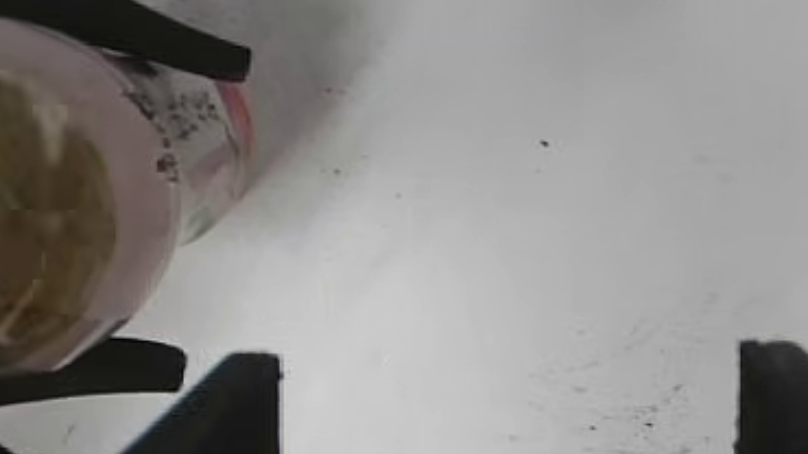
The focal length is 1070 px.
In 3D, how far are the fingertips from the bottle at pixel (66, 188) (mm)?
About 112 mm.
